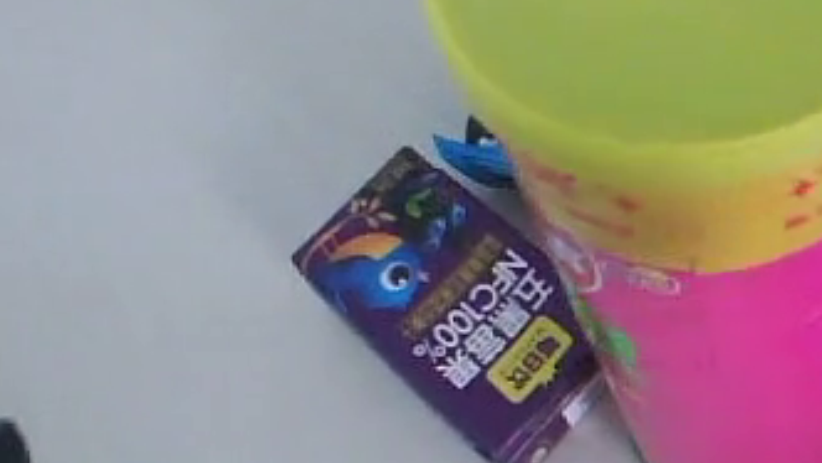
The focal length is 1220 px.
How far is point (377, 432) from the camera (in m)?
0.361
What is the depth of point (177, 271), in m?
0.407
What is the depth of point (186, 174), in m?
0.426
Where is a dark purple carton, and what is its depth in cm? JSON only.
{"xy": [454, 295], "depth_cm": 33.9}
